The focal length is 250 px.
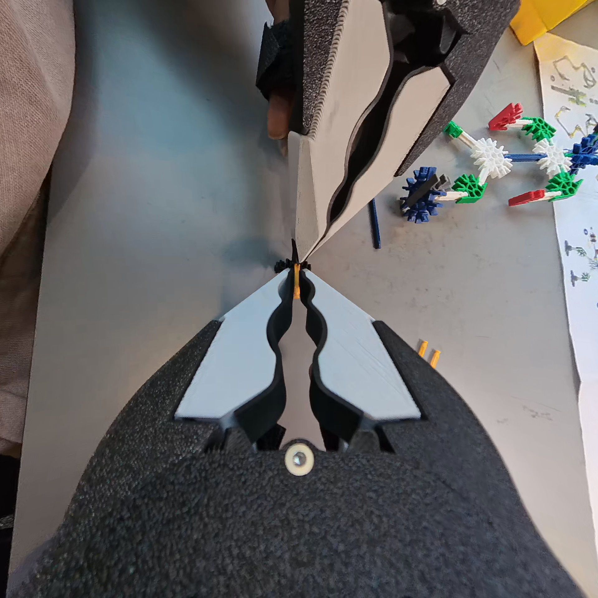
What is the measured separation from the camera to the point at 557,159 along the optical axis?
9.22 inches

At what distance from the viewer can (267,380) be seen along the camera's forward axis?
0.239 ft

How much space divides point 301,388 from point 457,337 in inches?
5.33

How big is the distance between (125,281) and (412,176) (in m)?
0.222

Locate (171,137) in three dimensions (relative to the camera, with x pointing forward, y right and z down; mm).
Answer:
(156, -79, -101)

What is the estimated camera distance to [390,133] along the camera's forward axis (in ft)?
0.364

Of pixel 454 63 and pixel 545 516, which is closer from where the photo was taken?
pixel 454 63

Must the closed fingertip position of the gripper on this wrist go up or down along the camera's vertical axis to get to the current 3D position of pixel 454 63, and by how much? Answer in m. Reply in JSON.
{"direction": "up", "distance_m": 0.082}

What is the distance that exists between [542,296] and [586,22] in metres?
0.361

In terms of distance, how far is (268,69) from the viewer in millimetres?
108

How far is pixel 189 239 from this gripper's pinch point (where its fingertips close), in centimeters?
7.1

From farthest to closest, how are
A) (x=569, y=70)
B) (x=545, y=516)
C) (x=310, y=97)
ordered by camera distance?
(x=569, y=70), (x=545, y=516), (x=310, y=97)

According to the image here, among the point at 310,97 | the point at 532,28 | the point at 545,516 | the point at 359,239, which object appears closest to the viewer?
the point at 310,97

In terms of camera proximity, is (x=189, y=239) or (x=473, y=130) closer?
(x=189, y=239)

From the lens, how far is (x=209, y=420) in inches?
2.50

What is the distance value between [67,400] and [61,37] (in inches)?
7.00

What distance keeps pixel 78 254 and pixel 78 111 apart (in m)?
0.083

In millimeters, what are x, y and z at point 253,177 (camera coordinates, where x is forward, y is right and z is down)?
(169, -31, -81)

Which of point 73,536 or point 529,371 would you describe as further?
point 529,371

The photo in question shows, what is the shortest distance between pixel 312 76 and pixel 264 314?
85 millimetres

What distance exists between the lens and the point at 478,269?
0.217 m

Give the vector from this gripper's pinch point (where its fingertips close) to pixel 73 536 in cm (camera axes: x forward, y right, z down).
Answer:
(-10.8, -4.0, 5.7)

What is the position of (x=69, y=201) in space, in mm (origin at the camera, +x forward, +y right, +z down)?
(138, -126, -54)

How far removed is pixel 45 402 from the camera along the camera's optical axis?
0.414ft

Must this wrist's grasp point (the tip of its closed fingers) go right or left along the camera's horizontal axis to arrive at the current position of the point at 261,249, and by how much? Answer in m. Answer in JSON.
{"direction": "left", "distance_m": 0.025}

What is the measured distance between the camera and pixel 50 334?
0.130 metres

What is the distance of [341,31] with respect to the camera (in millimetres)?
80
